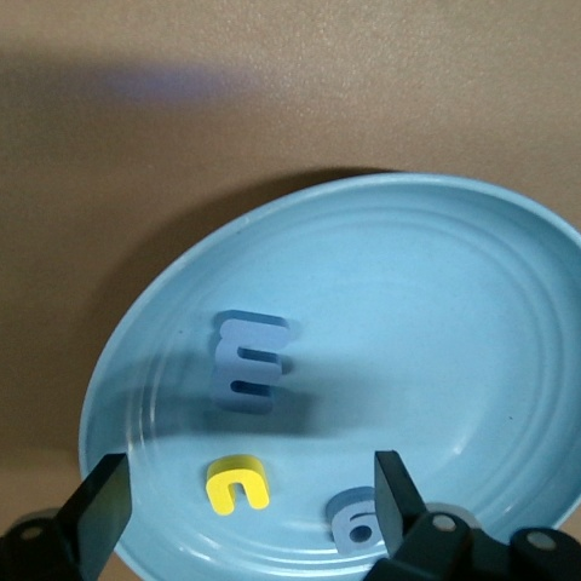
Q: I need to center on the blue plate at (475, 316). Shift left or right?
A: Easy: right.
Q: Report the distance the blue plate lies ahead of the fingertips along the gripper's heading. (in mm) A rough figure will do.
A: About 16 mm along the axis.
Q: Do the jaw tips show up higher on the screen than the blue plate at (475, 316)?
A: No.
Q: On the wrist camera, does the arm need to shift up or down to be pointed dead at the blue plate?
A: Direction: up.
